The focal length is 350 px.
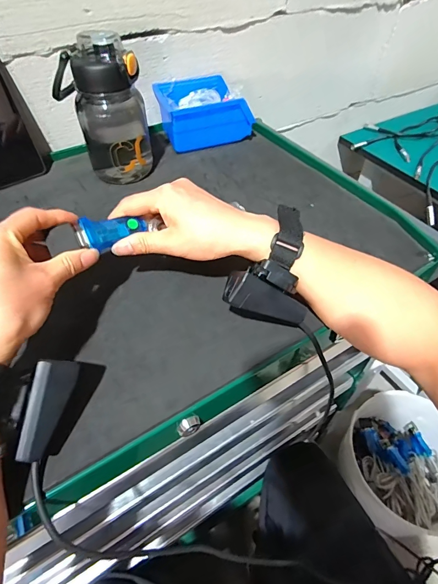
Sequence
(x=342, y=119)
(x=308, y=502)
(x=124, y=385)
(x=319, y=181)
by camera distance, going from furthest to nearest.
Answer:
1. (x=342, y=119)
2. (x=308, y=502)
3. (x=319, y=181)
4. (x=124, y=385)

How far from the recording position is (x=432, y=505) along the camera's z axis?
0.81 metres

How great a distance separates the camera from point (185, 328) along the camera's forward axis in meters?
0.34

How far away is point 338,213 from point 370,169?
53.0cm

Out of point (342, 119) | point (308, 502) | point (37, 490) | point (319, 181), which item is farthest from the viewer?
point (342, 119)

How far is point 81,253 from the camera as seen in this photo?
0.30m

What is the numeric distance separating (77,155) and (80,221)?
0.962 ft

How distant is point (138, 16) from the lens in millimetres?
497

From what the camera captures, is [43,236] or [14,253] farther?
[43,236]

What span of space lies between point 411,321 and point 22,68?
0.56 m

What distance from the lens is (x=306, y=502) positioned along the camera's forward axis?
0.61 m

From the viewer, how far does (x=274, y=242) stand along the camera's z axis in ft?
0.99

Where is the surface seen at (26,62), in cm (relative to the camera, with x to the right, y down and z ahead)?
(-25.7, -30.6, 46.5)

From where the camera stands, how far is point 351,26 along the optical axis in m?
0.69

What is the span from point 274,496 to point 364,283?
0.56 metres

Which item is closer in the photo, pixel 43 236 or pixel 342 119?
pixel 43 236

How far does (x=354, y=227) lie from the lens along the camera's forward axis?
43.3 centimetres

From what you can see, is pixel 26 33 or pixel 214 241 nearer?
pixel 214 241

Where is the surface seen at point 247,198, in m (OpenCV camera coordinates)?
(0.040, -0.129, 0.479)

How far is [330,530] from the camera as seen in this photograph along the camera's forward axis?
549 millimetres

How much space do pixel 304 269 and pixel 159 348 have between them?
149mm

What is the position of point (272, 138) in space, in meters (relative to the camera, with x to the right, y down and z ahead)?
(0.089, -0.258, 0.584)

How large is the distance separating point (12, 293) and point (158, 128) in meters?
0.46
